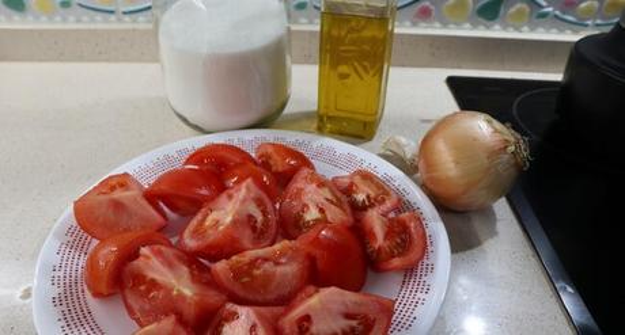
Before I do anything, I need to know how wide the yellow onion near (470,160) is. (Unit: cm)
Answer: Approximately 7.9 centimeters.
Is the breadth of the tomato wedge near (169,288) smaller than 8 centimeters? Write 1 for yes and 0 for no.
Answer: 1
